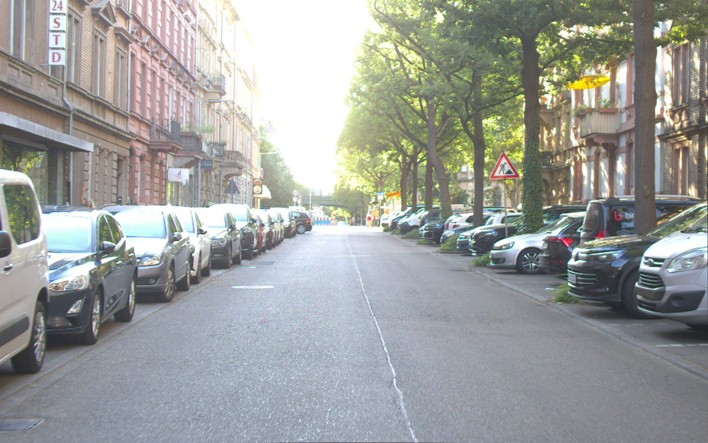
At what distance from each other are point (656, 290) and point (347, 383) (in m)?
5.74

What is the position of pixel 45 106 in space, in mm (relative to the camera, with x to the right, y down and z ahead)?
(-7959, -2853, 32898)

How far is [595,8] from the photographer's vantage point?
31.3m

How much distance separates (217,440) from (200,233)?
16484 mm

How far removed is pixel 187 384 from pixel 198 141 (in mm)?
51079

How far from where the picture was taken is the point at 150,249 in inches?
759

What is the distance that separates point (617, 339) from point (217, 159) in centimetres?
5549

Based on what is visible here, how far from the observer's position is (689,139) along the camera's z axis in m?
43.6

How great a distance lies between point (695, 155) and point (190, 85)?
27435 mm

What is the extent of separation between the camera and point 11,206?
10.1 m

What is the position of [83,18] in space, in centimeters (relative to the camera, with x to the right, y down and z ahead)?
(-804, -589, 3783)

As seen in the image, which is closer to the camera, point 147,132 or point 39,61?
point 39,61

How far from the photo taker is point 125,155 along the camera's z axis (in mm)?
44218

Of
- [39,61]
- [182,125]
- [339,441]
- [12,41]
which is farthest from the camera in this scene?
[182,125]

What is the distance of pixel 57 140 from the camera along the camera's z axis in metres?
32.3

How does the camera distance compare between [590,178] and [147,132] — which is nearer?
[147,132]

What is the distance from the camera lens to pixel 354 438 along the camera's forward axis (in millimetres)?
8246

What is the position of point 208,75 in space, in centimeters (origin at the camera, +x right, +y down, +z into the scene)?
(-793, -779, 7021)

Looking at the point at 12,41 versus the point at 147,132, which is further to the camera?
the point at 147,132

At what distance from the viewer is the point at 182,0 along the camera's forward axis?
5916 centimetres

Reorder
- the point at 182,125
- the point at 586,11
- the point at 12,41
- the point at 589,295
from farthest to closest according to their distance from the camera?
the point at 182,125, the point at 12,41, the point at 586,11, the point at 589,295

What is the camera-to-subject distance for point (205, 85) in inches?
2681

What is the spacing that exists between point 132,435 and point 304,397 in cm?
192
